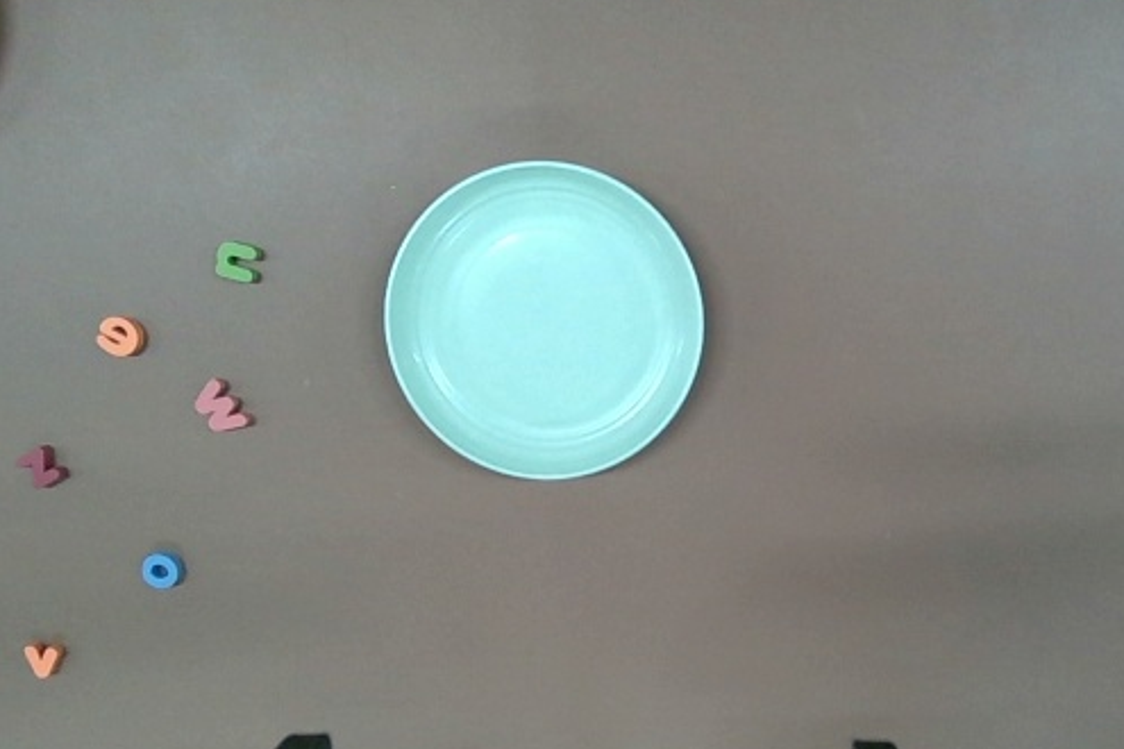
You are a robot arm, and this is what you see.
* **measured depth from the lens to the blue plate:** 56.6cm
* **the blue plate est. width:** 19.7cm
